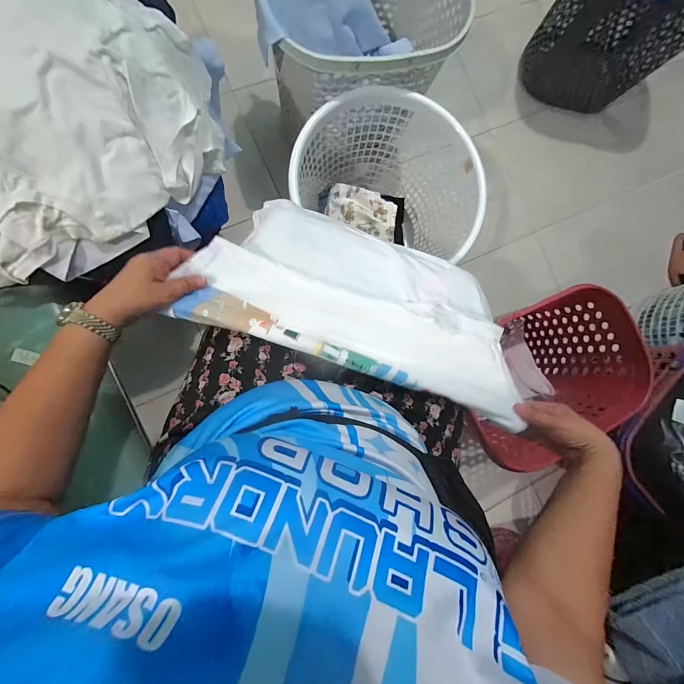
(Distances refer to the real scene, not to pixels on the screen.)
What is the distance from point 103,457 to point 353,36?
3.454ft

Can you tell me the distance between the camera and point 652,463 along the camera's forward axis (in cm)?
68.6

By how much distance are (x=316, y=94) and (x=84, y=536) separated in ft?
2.833

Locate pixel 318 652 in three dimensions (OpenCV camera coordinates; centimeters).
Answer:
(-1.2, 15.8, 15.4)

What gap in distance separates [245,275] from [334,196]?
1.631 ft

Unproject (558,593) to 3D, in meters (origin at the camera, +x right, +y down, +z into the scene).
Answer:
(0.215, 0.249, 0.300)

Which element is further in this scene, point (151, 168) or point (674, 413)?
point (674, 413)

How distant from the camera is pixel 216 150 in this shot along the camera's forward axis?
1.787ft

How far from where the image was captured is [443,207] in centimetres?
83.9

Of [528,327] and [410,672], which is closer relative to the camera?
[410,672]

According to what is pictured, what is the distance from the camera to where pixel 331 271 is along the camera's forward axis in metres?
0.504

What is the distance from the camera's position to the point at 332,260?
0.508m

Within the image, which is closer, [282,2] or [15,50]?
[15,50]

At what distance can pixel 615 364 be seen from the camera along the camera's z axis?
2.385ft

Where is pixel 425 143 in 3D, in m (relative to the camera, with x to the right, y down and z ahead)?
(0.226, -0.540, 0.823)

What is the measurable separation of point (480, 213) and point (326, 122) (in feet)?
1.345

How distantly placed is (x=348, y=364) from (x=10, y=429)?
35.2 centimetres

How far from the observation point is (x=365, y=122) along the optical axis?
2.472 ft

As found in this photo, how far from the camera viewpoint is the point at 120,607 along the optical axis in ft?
0.494

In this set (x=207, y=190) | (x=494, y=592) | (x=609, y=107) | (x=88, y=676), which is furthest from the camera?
(x=609, y=107)

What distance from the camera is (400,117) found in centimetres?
74.3

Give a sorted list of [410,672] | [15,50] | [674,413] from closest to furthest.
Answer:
[410,672] < [15,50] < [674,413]

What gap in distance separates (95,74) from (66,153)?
109 millimetres
